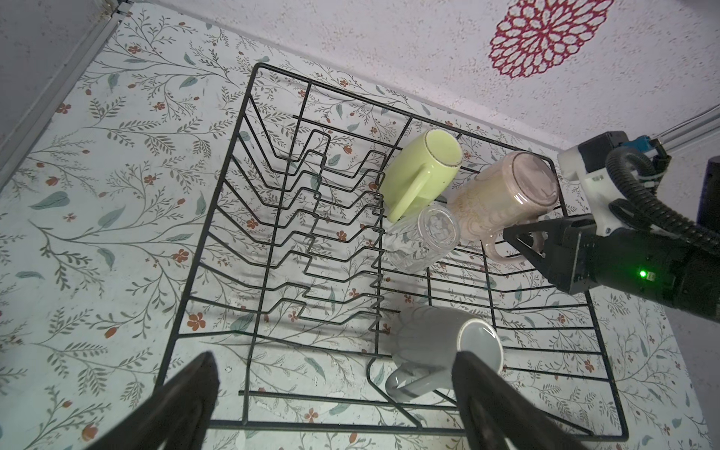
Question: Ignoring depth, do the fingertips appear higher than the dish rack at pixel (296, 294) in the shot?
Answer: No.

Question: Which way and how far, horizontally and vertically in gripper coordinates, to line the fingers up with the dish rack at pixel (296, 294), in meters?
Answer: It's 0.059 m left and 0.133 m down.

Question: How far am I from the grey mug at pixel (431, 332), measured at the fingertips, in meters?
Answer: Close to 0.197 m.

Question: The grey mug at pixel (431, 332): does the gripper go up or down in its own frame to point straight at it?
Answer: Move down.

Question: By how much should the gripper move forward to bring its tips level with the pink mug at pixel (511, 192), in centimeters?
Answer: Roughly 22.3 cm ahead of the tips.

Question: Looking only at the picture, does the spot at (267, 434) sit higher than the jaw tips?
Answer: No.

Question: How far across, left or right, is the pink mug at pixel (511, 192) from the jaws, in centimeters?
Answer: 20.4 cm right, roughly.

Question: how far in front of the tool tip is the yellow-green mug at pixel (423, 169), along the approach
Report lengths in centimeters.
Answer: Approximately 23.6 cm.

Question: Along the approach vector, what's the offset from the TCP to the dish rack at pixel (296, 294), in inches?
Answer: 7.3 in ahead.

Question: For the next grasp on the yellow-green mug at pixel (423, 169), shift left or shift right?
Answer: Going by the photo, right.

